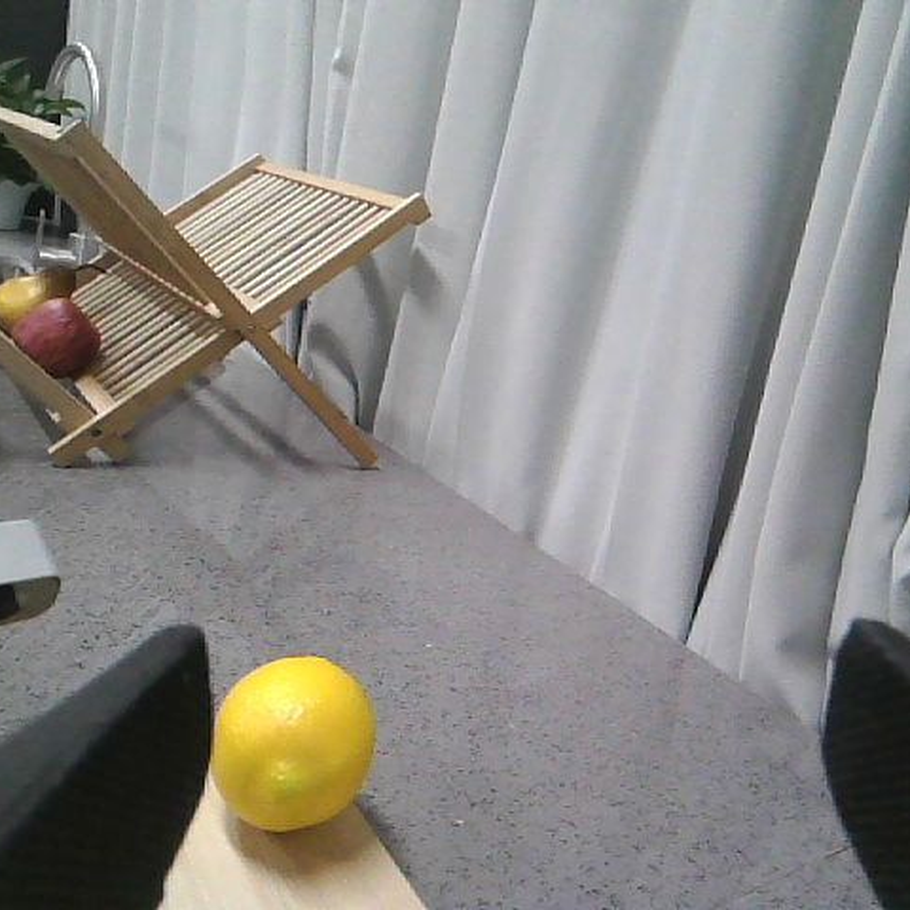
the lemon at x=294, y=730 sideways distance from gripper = Left by 89 millimeters.
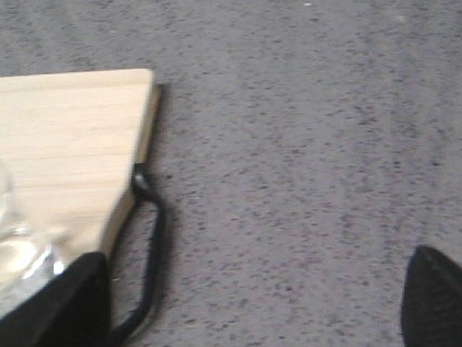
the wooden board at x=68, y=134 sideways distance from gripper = Left by 110 millimeters.
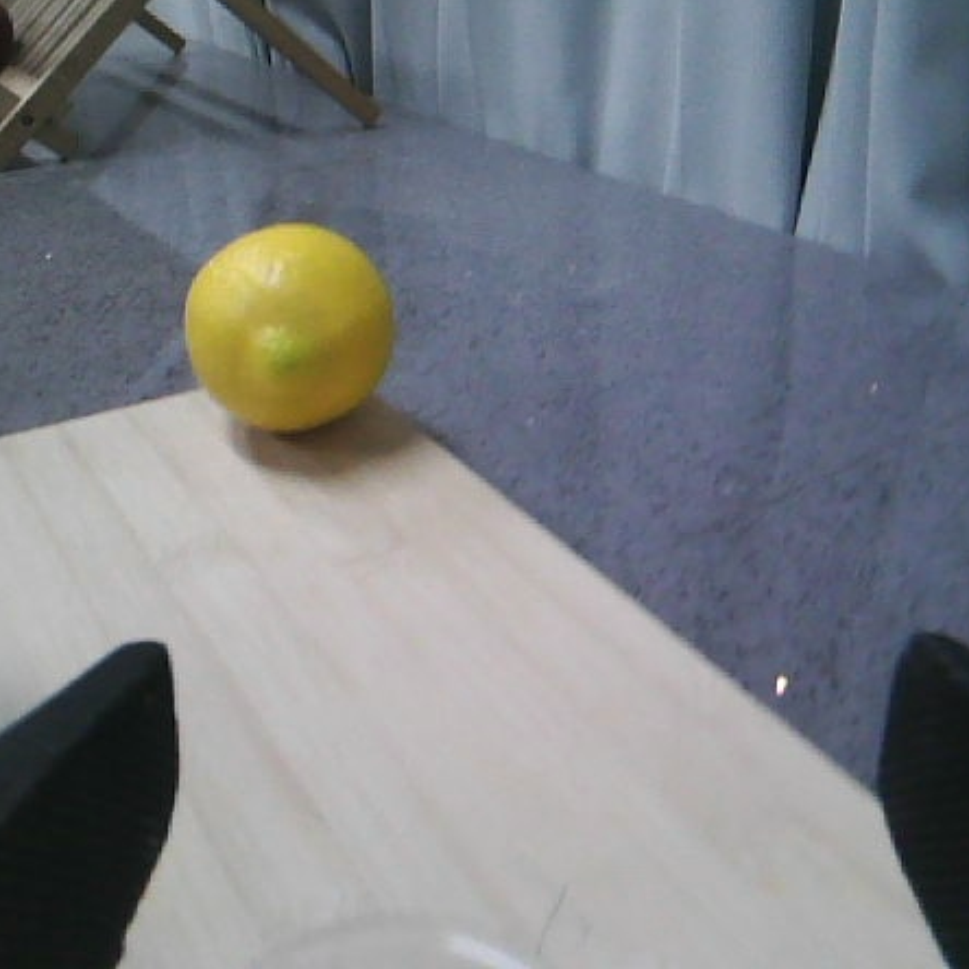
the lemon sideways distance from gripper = Left by 73 millimeters.
